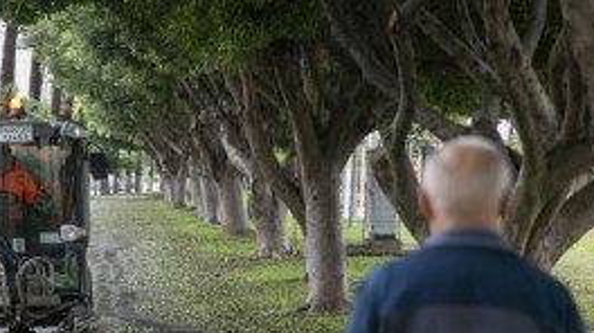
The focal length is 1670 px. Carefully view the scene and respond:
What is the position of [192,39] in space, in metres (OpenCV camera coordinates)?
(-1.19, -1.45, 19.11)

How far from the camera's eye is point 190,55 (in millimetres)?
23121

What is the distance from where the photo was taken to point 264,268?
121 ft

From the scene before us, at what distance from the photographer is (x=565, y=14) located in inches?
353

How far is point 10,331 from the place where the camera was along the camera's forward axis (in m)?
19.3

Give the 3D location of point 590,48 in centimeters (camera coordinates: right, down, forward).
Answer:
(151, -61, 883)

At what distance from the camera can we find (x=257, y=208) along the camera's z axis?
41.7 m

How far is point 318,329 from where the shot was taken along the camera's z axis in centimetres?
2301

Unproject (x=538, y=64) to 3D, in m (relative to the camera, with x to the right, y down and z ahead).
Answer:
(2.92, -1.24, 20.69)

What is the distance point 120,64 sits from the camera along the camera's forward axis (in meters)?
32.6

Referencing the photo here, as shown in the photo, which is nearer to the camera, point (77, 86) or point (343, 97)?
point (343, 97)

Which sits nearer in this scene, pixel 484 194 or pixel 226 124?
pixel 484 194

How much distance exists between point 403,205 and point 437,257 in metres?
12.2

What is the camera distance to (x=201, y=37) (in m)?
19.0

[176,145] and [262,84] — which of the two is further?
[176,145]

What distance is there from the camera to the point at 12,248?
19.2m

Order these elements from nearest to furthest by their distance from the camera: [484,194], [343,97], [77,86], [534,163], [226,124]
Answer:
1. [484,194]
2. [534,163]
3. [343,97]
4. [226,124]
5. [77,86]

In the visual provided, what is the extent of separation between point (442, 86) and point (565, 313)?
19833 millimetres

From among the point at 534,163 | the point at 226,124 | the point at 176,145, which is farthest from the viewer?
the point at 176,145

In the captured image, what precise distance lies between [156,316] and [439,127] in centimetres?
964

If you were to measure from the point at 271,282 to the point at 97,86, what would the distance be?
1542 cm

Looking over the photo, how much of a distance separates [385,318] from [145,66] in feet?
91.3

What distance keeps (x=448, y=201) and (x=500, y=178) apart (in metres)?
0.15
